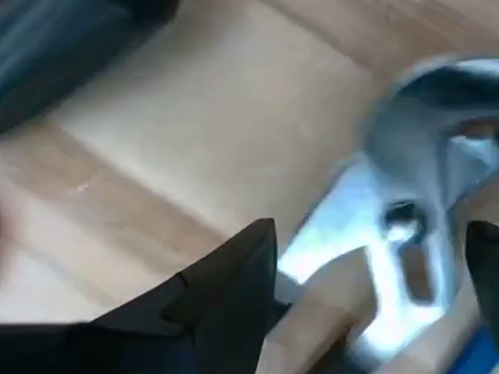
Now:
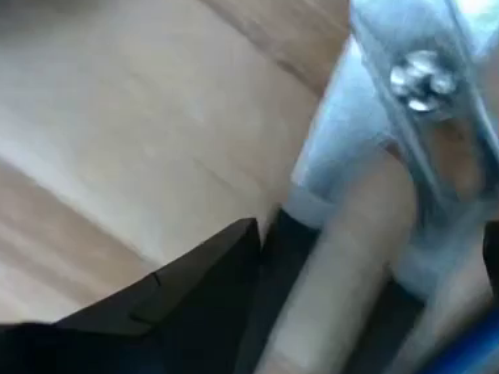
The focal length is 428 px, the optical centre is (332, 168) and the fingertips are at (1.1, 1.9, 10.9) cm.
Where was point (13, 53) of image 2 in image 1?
[151, 98]
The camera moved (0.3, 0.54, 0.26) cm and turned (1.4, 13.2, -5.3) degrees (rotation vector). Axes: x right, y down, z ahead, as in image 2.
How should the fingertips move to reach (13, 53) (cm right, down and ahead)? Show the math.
Match in image 1: (151, 98)
Lens distortion: small, but the parallax is too slight for a reliable depth
Estimated depth ~ 10.5 cm
Right of the camera = (x - centre x) * depth / focal length = (13 - 332) * 10.5 / 428 = -7.8 cm
Down from the camera = (y - centre y) * depth / focal length = (53 - 168) * 10.5 / 428 = -2.8 cm
Offset = (right, down, depth) - fingertips = (-7.8, -2.8, 10.5) - (1.1, 1.9, 10.9) = (-8.9, -4.7, -0.4) cm
Is that point where the fingertips would close? no
